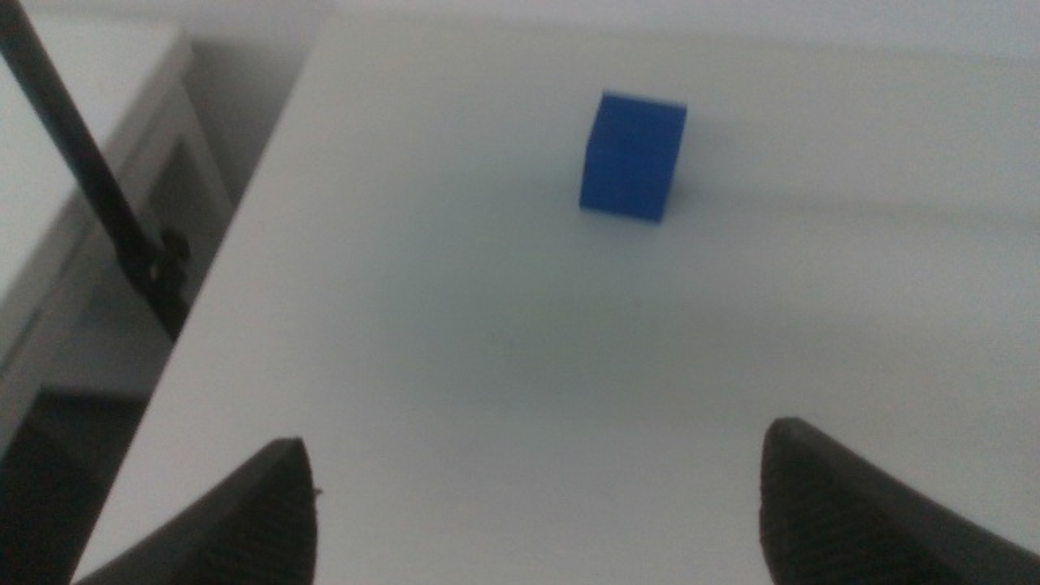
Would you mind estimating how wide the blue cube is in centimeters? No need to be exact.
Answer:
About 5 centimetres.
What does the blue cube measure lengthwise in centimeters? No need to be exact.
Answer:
About 7 centimetres.
